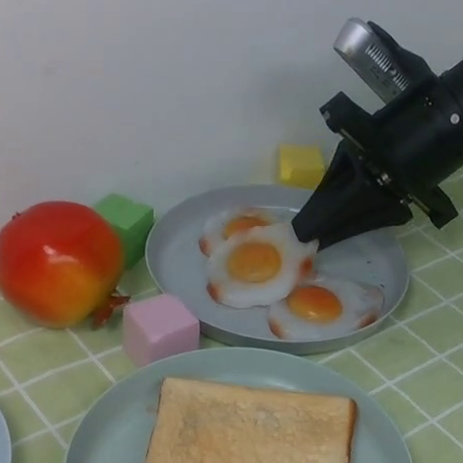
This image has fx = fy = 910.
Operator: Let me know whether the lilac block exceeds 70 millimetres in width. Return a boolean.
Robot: false
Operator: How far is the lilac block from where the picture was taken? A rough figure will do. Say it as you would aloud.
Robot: five hundred fifty millimetres
